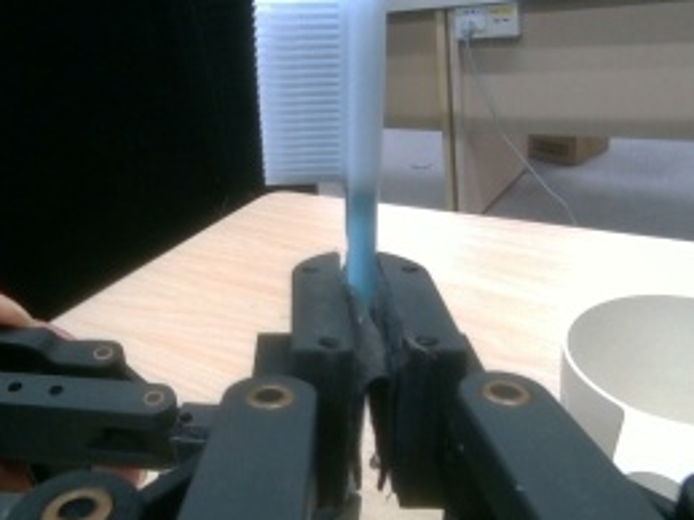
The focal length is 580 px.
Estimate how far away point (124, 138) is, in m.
1.35
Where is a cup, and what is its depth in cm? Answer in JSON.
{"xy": [692, 384], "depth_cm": 23.0}
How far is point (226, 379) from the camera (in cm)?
38.0
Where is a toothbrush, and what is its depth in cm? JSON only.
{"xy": [320, 12], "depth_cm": 8.1}
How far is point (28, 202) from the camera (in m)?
1.21
